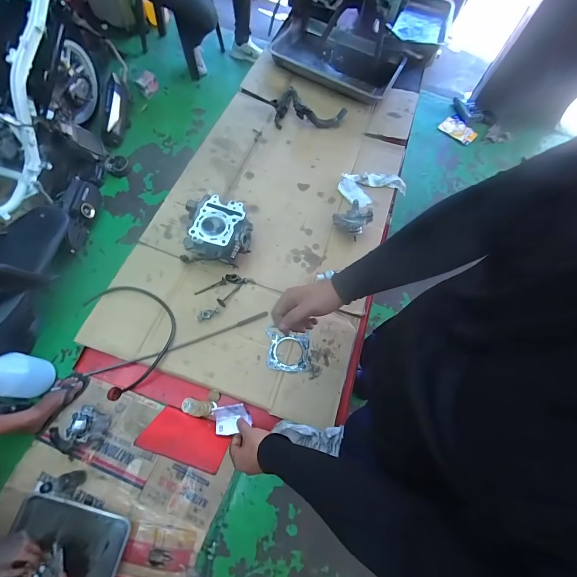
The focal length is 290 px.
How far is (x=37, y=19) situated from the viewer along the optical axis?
3.961ft

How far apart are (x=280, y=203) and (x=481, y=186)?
549 millimetres

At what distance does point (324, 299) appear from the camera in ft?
1.568

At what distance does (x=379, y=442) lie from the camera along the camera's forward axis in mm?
619

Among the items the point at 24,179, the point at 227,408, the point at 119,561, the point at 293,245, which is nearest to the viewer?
the point at 227,408

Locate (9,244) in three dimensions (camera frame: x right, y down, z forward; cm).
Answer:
(-109.3, -17.1, 115.2)

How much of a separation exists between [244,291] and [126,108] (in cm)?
166.2

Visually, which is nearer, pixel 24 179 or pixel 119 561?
pixel 119 561

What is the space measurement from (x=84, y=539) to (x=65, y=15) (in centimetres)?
215.7

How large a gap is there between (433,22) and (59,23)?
5.520ft

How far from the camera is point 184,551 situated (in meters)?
1.044

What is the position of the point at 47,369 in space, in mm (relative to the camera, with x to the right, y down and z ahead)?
(-990, 333, 1209)

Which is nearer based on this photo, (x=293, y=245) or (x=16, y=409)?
(x=293, y=245)

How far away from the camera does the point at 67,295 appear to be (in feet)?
4.471

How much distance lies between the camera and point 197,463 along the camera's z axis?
0.507 metres

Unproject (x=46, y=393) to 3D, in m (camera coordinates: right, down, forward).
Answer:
(-0.982, 0.428, 1.195)

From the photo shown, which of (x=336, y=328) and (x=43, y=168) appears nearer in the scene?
(x=336, y=328)

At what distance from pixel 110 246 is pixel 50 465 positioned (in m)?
0.972

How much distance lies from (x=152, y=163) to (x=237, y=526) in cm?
185.0

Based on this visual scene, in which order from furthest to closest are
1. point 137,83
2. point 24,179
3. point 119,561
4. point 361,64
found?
point 137,83 → point 24,179 → point 361,64 → point 119,561

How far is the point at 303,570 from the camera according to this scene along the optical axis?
41.50 inches

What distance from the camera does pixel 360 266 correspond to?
0.487 metres

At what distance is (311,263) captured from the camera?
781 millimetres
